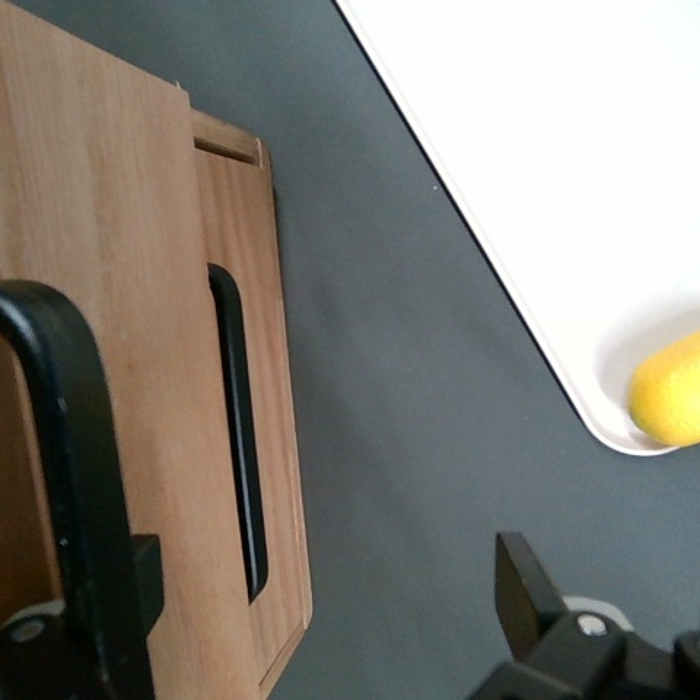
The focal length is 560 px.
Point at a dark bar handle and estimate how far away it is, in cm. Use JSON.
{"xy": [225, 288], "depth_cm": 25.0}
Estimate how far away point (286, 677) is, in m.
0.44
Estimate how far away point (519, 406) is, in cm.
35.0
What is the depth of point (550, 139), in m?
0.32
